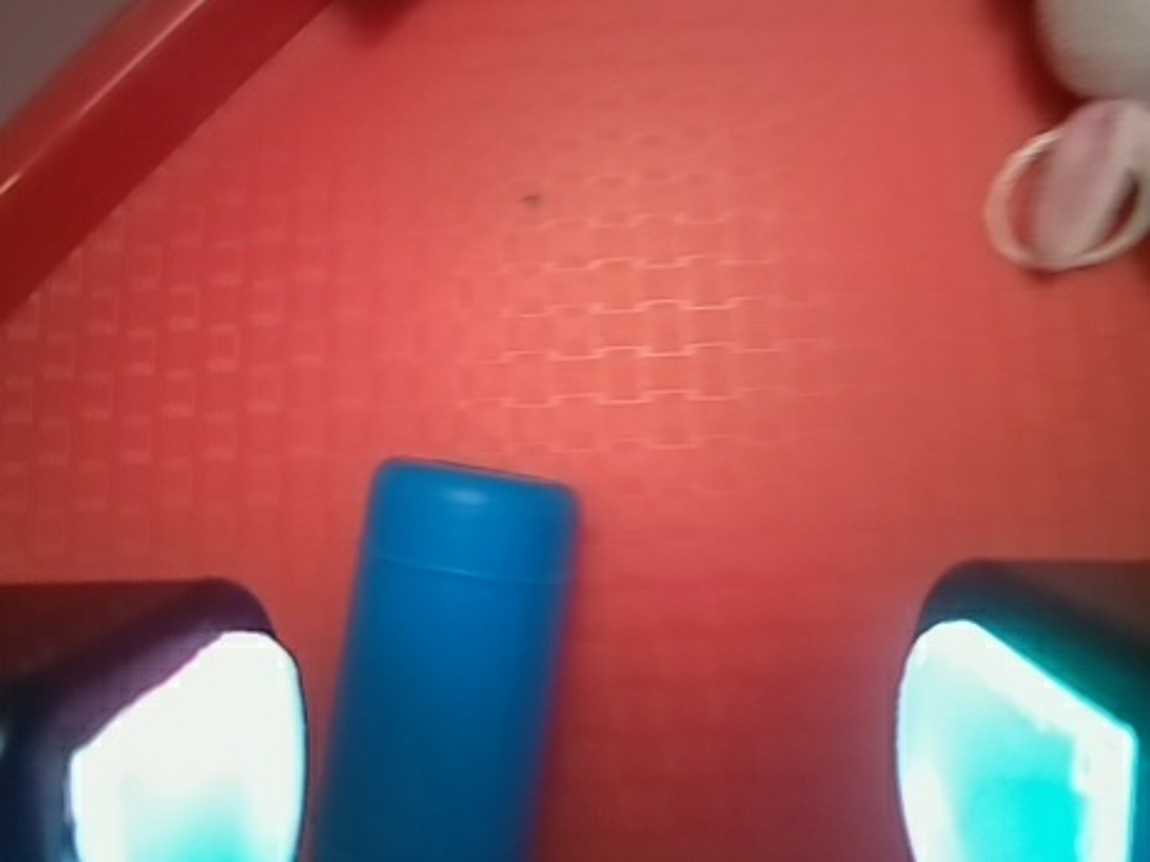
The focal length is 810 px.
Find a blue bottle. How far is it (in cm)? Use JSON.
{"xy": [468, 548], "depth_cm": 11.4}
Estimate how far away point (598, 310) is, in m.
0.151
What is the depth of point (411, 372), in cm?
15.1
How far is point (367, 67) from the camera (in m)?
0.161
